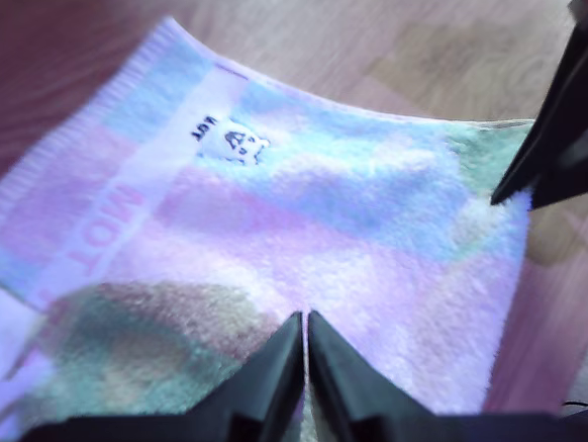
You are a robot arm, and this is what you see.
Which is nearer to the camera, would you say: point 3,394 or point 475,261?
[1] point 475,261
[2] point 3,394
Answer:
2
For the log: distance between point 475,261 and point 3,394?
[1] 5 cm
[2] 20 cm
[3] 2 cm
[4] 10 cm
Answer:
2
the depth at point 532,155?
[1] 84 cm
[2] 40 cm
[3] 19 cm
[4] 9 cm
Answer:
3
